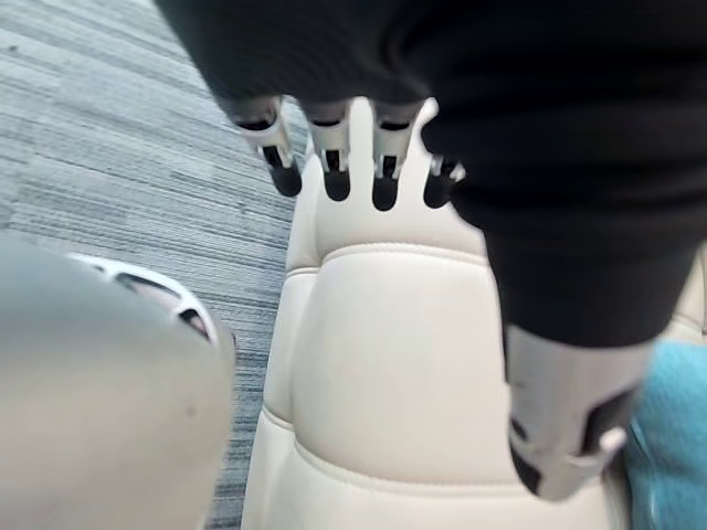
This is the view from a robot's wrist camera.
Measured from the camera, the point at (305, 113) is 12 cm away.
The distance from the camera to the point at (192, 357) is 13 cm.
From the camera's viewpoint, the farther of the point at (546, 383) and the point at (19, 390) is the point at (19, 390).
The distance from the camera to the point at (37, 279) is 10 cm.
Measured from the camera, the closer of the point at (6, 231) and the point at (77, 424) is the point at (77, 424).
Taking depth into account, the point at (77, 424) and the point at (192, 357) are 4 cm apart.
